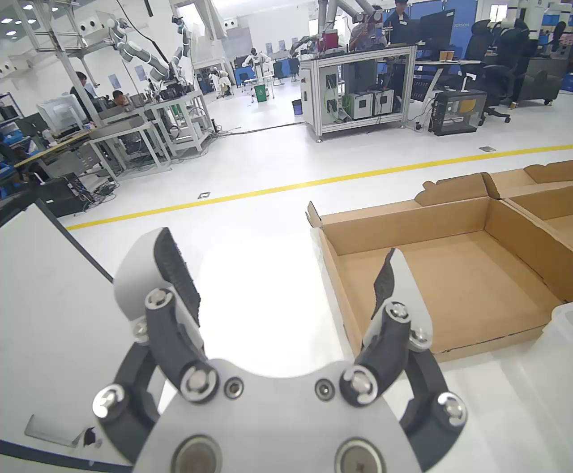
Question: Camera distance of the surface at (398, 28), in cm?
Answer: I'd estimate 260.7 cm.

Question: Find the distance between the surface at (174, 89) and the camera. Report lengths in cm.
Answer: About 315.1 cm.

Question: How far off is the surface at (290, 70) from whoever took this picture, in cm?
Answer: About 577.7 cm.

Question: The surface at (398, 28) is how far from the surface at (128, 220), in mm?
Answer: Approximately 4119 mm.

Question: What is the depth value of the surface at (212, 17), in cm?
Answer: It's 451.3 cm away.

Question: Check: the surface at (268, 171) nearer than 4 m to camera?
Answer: yes

